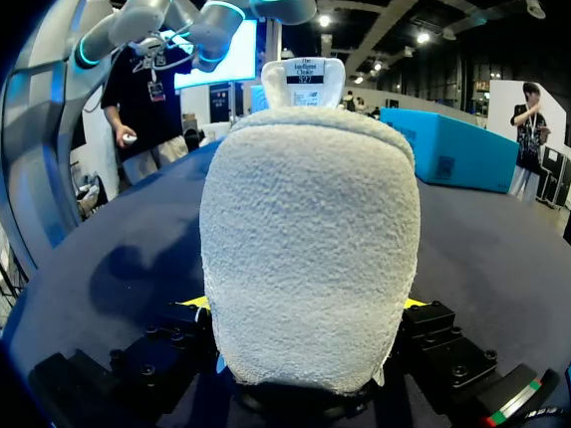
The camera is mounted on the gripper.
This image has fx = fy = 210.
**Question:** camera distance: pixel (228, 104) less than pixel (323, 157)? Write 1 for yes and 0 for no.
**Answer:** 0

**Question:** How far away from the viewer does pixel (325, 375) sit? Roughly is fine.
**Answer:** 5 centimetres.

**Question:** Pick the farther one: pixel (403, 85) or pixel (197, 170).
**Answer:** Pixel (403, 85).

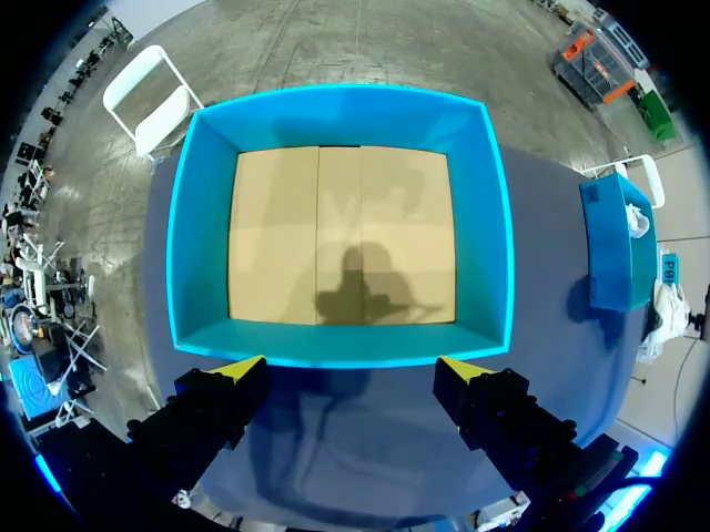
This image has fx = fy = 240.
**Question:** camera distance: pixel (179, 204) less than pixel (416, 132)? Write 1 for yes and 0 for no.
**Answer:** 1

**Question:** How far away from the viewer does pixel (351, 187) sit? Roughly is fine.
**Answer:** 34 centimetres.

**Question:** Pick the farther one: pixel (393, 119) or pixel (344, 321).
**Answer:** Pixel (344, 321).

